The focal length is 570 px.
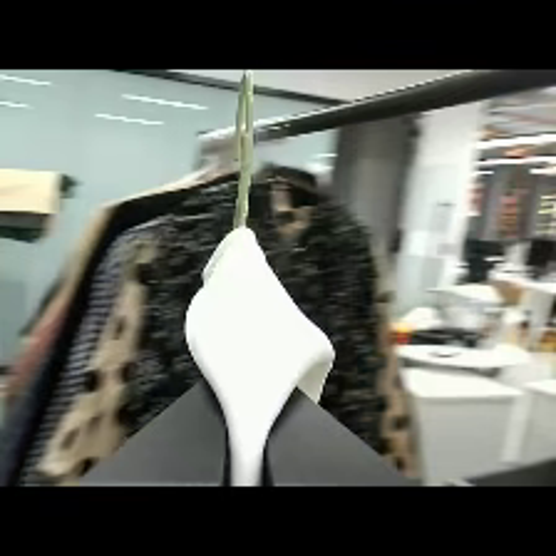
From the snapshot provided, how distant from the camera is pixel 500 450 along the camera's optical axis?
2998 mm

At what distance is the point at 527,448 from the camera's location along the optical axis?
3.036 meters

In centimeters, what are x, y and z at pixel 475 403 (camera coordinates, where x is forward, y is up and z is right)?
(289.6, -50.1, 119.2)

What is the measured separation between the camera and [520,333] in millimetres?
4669

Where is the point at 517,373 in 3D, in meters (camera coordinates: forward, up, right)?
(3.851, -0.463, 1.870)

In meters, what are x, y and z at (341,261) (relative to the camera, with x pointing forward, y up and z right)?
(0.872, 0.067, 0.153)

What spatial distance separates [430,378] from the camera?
321.1 cm

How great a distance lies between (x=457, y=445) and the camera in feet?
9.385

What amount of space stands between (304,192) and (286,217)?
0.061 meters

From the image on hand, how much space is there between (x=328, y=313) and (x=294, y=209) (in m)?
0.164

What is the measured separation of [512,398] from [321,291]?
101.97 inches

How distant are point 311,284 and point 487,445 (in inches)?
100.11

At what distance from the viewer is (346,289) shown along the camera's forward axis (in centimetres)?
87.3

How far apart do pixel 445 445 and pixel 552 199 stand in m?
3.197

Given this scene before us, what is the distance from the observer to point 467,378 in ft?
11.003

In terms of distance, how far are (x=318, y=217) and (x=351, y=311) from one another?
153mm

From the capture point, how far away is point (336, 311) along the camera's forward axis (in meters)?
0.857

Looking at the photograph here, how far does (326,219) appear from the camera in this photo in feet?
2.848
